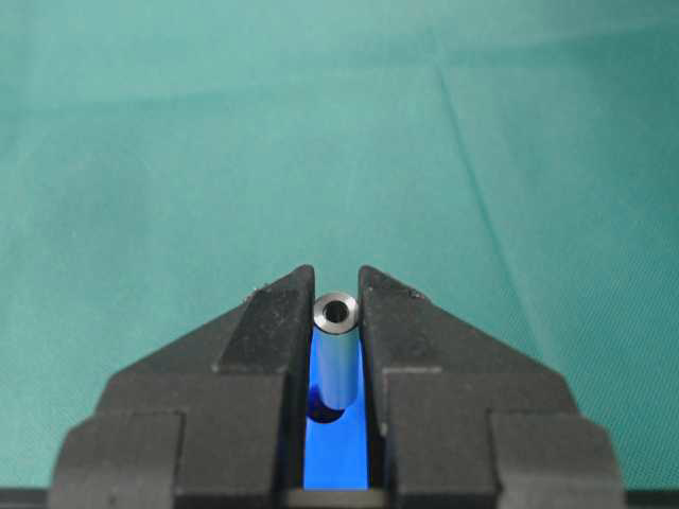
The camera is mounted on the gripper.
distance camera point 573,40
About 366 millimetres.
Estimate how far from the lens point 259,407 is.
About 88 millimetres.
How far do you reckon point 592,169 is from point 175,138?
About 197 millimetres.
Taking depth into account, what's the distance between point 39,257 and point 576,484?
About 269 millimetres.
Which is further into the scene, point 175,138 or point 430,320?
Point 175,138.
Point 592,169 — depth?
About 318 millimetres.
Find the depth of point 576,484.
About 79 millimetres.
